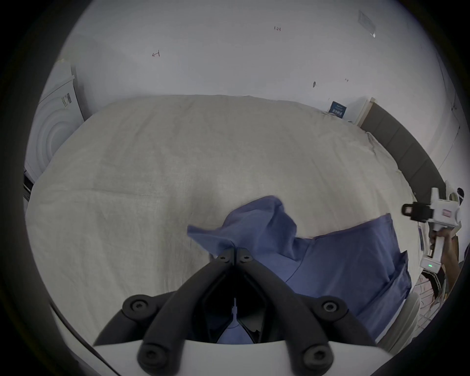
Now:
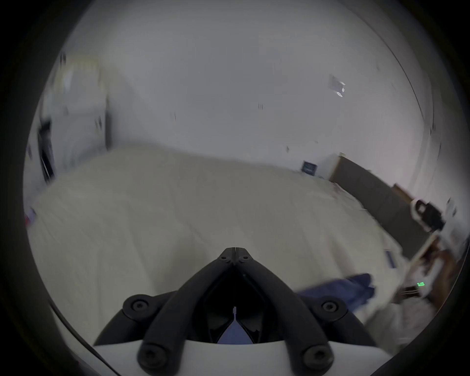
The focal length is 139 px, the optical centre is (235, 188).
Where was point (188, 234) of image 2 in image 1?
[201, 256]
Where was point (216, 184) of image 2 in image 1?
[233, 136]
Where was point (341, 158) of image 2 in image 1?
[372, 104]
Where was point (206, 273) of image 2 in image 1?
on the gripper
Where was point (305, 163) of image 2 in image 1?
[333, 103]
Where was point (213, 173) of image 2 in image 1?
[224, 118]
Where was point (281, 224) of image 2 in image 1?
[338, 199]
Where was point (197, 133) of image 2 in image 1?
[192, 71]
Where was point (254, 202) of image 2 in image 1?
[297, 162]
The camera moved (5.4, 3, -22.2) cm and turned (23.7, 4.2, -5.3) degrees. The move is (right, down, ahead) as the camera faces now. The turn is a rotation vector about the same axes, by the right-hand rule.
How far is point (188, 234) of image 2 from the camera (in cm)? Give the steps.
Match in image 1: (201, 256)
Lens distortion: too large to triangulate
Depth: about 34.2 cm
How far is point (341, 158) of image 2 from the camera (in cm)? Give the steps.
Match in image 1: (372, 104)
Lens distortion: too large to triangulate
Depth: about 110.5 cm
